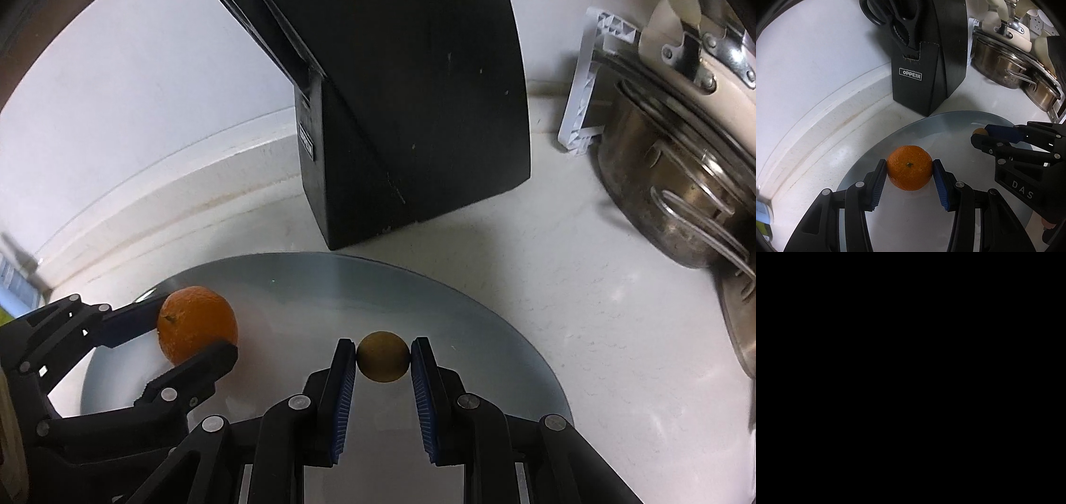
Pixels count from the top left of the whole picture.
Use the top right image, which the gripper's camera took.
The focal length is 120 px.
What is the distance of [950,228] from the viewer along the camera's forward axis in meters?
0.097

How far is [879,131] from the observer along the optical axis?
0.622ft

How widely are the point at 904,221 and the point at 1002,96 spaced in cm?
33.1

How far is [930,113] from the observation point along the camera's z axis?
19.3cm

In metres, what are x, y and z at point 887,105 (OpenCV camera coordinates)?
(-0.041, -0.050, 0.222)

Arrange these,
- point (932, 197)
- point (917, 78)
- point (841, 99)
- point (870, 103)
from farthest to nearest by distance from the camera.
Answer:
1. point (870, 103)
2. point (841, 99)
3. point (917, 78)
4. point (932, 197)

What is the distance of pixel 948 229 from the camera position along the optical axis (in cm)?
9.7

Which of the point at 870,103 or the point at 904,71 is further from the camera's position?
the point at 870,103

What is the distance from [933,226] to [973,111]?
6.65 inches

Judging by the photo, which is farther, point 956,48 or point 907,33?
point 956,48

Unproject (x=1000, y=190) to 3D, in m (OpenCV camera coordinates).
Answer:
(0.124, 0.080, 0.112)

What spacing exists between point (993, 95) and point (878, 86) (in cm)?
26.2

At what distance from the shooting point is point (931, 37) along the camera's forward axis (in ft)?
0.327

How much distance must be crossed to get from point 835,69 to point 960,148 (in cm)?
22.3

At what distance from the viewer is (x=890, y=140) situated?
15.0 centimetres

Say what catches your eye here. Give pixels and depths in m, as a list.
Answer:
- plate (949, 124): 0.165 m

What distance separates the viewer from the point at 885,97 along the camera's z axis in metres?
0.235

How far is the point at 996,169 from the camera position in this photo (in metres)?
0.067
